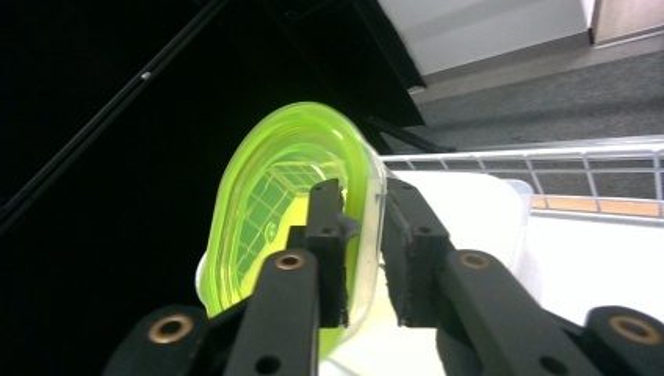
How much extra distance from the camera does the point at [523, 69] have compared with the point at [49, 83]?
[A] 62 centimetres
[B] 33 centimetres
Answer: A
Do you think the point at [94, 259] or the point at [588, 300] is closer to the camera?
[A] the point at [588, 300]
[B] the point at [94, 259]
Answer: A
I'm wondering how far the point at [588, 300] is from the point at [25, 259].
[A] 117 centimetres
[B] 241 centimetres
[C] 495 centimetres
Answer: A
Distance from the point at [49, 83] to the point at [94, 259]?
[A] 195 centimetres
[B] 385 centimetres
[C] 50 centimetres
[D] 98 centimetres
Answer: C
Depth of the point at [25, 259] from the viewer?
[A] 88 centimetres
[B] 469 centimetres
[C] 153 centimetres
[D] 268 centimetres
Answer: A
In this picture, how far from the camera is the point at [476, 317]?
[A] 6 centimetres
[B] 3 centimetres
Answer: A
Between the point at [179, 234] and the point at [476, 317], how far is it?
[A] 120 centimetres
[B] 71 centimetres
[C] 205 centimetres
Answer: A
